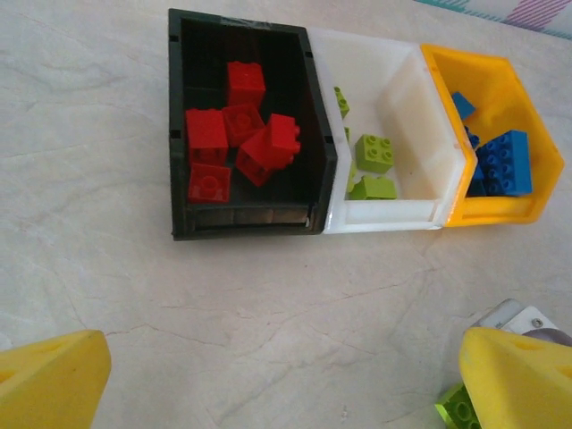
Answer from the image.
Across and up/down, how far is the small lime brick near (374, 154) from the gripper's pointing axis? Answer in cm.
right by 9.3 cm, down by 2.6 cm

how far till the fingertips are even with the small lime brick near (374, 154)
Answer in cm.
about 27.3 cm

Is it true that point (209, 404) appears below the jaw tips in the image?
yes

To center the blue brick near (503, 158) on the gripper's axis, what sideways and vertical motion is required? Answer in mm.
right by 224 mm, down by 29 mm

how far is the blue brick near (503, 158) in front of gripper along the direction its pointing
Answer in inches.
about 10.6 in

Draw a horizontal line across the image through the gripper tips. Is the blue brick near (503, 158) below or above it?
above

